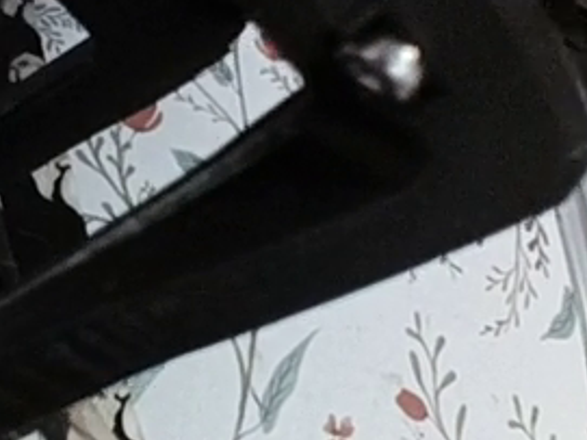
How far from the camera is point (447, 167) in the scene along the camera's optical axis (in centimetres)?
5.8

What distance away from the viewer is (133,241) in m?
0.064

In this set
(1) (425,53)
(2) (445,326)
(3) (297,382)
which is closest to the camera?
(1) (425,53)

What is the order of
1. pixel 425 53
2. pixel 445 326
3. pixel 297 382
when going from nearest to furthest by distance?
pixel 425 53 < pixel 297 382 < pixel 445 326

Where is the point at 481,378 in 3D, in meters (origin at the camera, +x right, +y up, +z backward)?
(0.056, -0.047, -0.212)

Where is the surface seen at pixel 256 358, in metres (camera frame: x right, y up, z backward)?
(-0.009, -0.034, -0.181)

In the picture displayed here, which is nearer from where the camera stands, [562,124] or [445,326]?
[562,124]

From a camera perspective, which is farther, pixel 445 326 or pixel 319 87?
pixel 445 326

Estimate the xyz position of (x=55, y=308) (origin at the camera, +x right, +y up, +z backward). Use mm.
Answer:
(-20, -8, -61)

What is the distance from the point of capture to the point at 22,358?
0.195 ft

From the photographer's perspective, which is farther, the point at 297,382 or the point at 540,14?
the point at 297,382

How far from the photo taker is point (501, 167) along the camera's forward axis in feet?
0.194

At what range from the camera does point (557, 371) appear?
0.751 ft

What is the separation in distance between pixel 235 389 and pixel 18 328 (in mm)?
119

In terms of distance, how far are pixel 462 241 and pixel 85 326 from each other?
33 millimetres

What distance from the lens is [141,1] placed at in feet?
0.367

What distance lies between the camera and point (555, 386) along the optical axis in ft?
0.742

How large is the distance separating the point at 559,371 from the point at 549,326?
1.6cm

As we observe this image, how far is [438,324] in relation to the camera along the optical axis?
0.214 metres

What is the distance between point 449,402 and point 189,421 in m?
0.078

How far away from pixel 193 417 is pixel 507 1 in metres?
0.137

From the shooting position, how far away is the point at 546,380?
0.738ft
